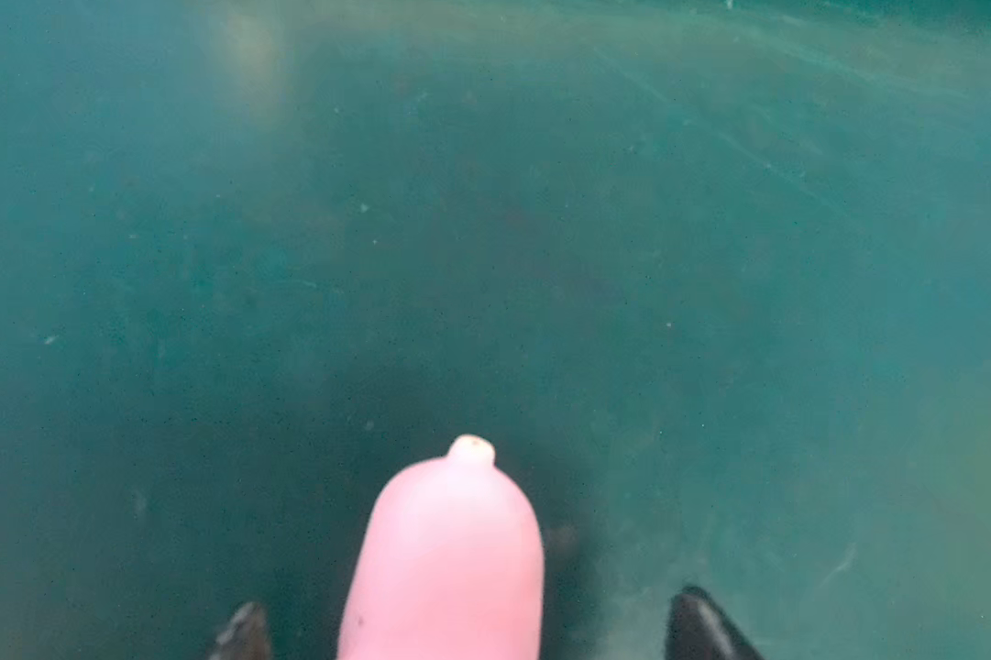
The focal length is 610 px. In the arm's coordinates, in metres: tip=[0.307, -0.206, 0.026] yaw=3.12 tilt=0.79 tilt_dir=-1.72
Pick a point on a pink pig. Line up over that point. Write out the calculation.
Pink pig: pixel (445, 596)
Where the gripper would land: (459, 625)
Error right in the picture ≈ -0.002 m
Error up in the picture ≈ 0.004 m
Picture right, in the arm's axes = (cos(yaw), sin(yaw)) = (cos(3.12), sin(3.12)) = (-1.000, 0.022)
Picture up, in the arm's axes = (-sin(yaw), cos(yaw)) = (-0.022, -1.000)
Move = error right × picture right + error up × picture up = -0.002 × (-1.000, 0.022) + 0.004 × (-0.022, -1.000) = (0.002, -0.004) m
Target = tip + move = (0.307, -0.206) + (0.002, -0.004) = (0.309, -0.210) m
Distance to move = √(0.002² + (-0.004)²) = 0.004 m
Lined up to begin with (within 0.02 m)? 0.004 < 0.02, so yes
